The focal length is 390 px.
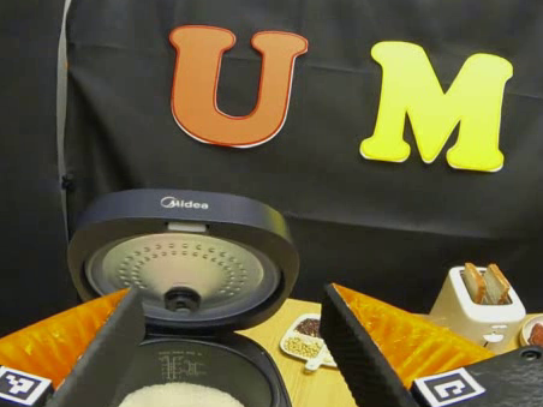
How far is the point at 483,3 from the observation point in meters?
0.653

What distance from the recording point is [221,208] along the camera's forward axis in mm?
294

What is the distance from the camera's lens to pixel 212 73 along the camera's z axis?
31.65 inches

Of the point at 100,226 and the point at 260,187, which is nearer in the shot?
the point at 100,226

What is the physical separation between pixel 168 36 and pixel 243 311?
716 millimetres

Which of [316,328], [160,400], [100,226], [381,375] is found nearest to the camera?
[381,375]

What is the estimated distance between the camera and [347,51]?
0.751 metres

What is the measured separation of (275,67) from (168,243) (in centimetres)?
60.0

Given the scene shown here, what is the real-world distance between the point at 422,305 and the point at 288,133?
56.7cm

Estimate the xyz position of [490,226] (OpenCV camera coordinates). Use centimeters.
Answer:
(49.6, 8.3, 77.4)

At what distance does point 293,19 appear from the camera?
29.59 inches

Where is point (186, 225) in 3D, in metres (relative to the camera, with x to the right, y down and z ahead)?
(-0.064, 0.020, 0.288)

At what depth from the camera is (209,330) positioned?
442 mm

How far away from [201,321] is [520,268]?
75.4 centimetres

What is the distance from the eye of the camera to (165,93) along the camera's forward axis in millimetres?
830

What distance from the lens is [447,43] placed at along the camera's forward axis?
70.4cm

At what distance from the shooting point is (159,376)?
44.5cm

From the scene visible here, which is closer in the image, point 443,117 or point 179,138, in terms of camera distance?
point 443,117

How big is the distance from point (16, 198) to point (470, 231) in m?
1.069

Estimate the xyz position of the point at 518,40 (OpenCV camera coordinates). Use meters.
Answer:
(0.572, -0.378, 0.660)

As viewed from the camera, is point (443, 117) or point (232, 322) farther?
point (443, 117)

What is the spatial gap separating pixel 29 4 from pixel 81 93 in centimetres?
28.8

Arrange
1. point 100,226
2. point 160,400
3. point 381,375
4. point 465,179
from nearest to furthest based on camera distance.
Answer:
1. point 381,375
2. point 100,226
3. point 160,400
4. point 465,179
